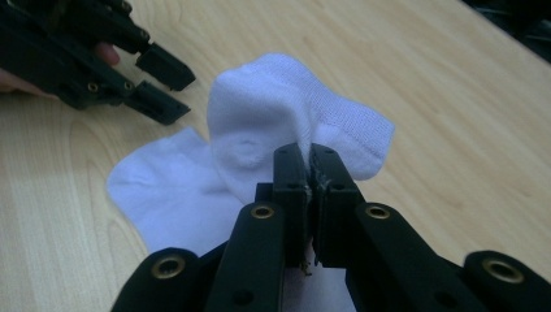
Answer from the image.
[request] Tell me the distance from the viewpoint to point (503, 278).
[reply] Roughly 5.1 cm from the viewpoint.
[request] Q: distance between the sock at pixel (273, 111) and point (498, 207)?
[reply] Looks like 22.5 cm.
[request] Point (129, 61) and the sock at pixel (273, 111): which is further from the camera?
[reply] Point (129, 61) is the farther one.
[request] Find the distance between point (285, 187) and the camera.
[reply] About 7.3 cm from the camera.
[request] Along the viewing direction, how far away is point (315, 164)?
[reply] Around 8.7 cm.
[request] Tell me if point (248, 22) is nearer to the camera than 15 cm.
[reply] no
